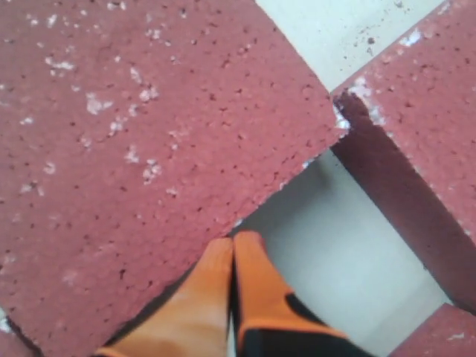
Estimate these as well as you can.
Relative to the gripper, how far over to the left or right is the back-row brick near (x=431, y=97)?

It's 6.7 centimeters to the right.

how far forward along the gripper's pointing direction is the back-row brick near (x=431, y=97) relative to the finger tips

2.3 centimeters along the approach axis.

